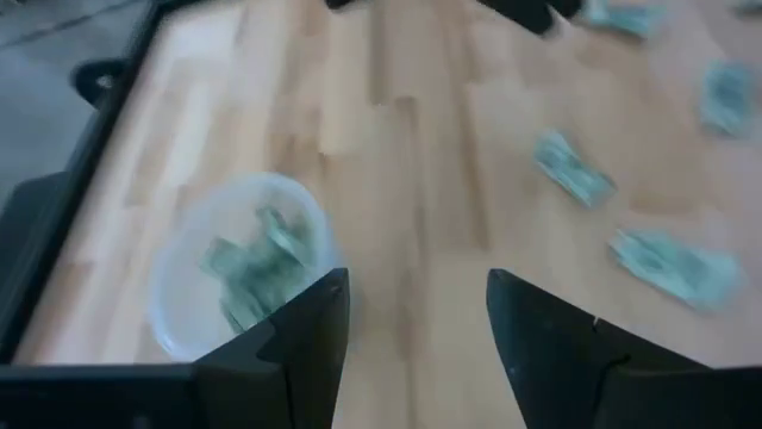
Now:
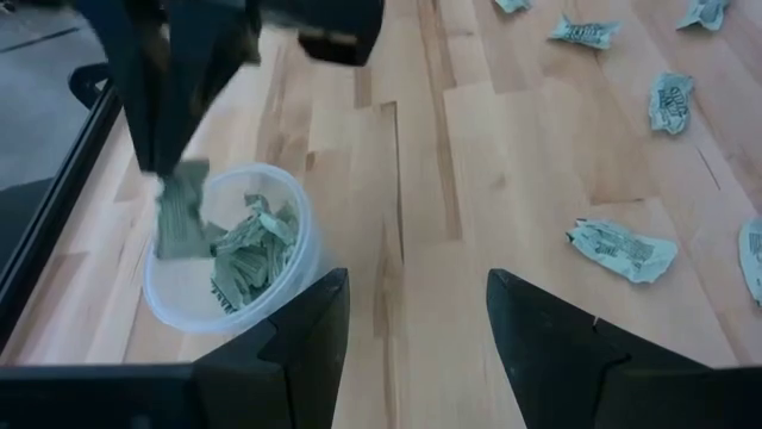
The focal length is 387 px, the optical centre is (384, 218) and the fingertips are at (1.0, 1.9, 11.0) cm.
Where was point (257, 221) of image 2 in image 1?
[268, 236]
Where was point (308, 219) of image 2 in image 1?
[322, 233]
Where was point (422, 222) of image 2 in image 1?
[447, 233]
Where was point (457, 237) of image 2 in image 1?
[485, 248]
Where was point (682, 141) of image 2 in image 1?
[740, 141]
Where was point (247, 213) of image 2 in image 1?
[258, 229]
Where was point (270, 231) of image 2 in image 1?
[282, 247]
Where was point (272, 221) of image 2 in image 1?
[283, 237]
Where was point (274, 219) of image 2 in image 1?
[285, 236]
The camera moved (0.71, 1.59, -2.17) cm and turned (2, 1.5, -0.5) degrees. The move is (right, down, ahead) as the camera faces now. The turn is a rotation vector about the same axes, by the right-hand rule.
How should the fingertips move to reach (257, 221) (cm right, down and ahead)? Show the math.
Match in image 1: (268, 236)
Lens distortion: small
Without the rotation = (268, 236) rotated by (-2, -1.5, 0.5) degrees = (256, 249)
Disparity in y = 249 - 221 = 28 px
Pixels from centre = 249 - 218 = 31 px
Depth = (focal length * move down - pixels from centre * move ahead) / disparity = (387 * 1.59 - 31 * (-2.17)) / 28 = (615.33 - (-67.27)) / 28 = 682.6 / 28 = 24.4 cm
Right of the camera = (x - centre x) * depth / focal length = (257 - 384) * 24.4 / 387 = -8.0 cm
Down from the camera = (y - centre y) * depth / focal length = (221 - 218) * 24.4 / 387 = 0.2 cm
Offset = (right, down, depth) - fingertips = (-8.0, 0.2, 24.4) - (1.0, 1.9, 11.0) = (-9.0, -1.7, 13.4) cm
Would closing now pinch that exact spot? no
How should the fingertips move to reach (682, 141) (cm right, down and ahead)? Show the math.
Match in image 1: (740, 141)
Lens distortion: small
Without the rotation = (740, 141) rotated by (-2, -1.5, 0.5) degrees = (720, 160)
Disparity in x = 720 - 682 = 38 px
Pixels from centre = 720 - 384 = 336 px
Depth = (focal length * move right - pixels from centre * move ahead) / disparity = (387 * 0.71 - 336 * (-2.17)) / 38 = (274.77 - (-729.12)) / 38 = 1003.89 / 38 = 26.4 cm
Right of the camera ~ 20.7 cm
Down from the camera ~ -5.3 cm
Offset = (right, down, depth) - fingertips = (20.7, -5.3, 26.4) - (1.0, 1.9, 11.0) = (19.7, -7.2, 15.4) cm
Would closing now pinch that exact spot? no
